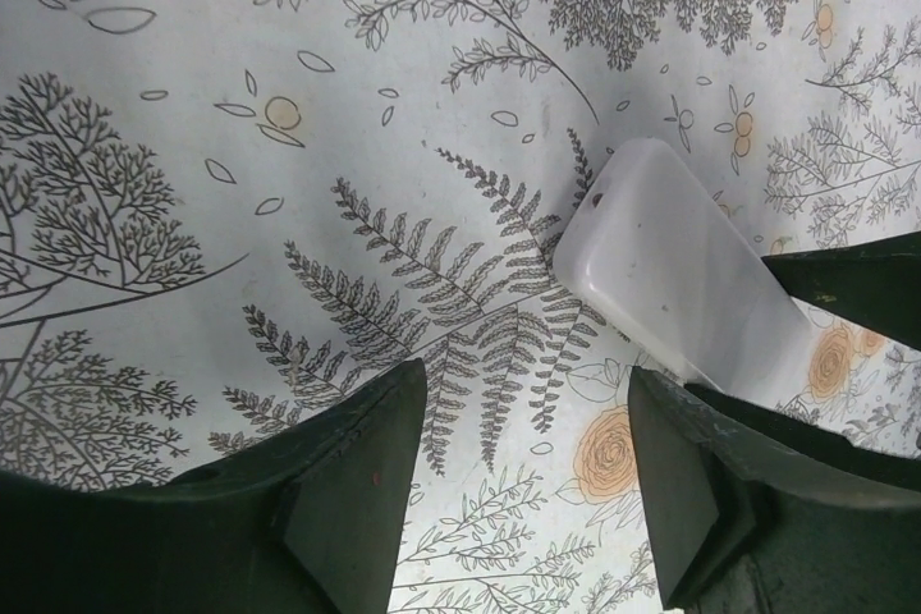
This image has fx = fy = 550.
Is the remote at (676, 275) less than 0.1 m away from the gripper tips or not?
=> yes
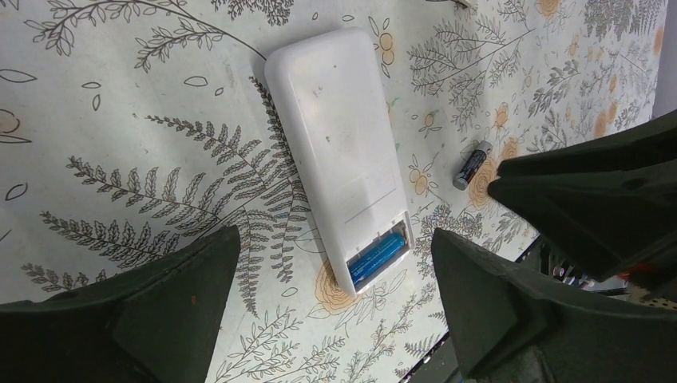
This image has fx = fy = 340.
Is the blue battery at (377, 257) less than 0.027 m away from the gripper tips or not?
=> no
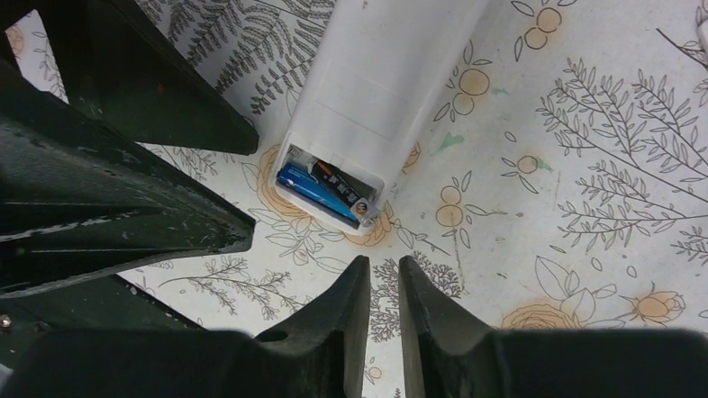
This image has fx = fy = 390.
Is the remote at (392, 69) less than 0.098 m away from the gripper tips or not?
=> yes
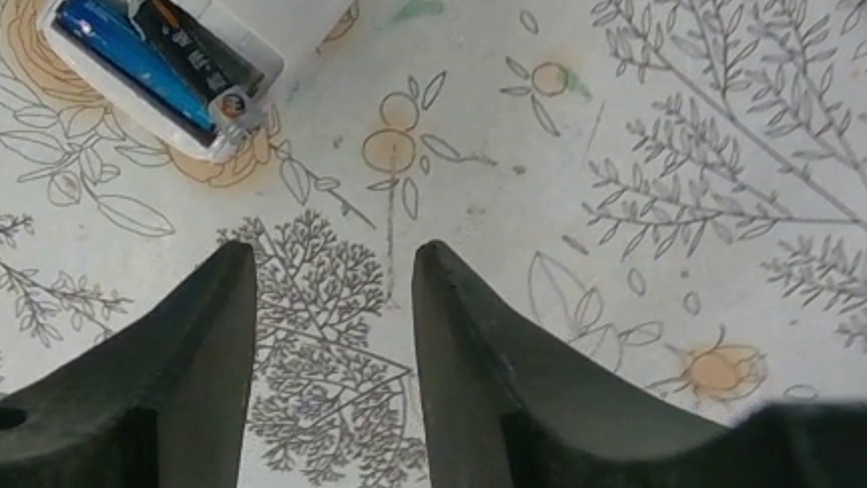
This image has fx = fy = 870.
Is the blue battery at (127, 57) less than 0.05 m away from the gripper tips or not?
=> no
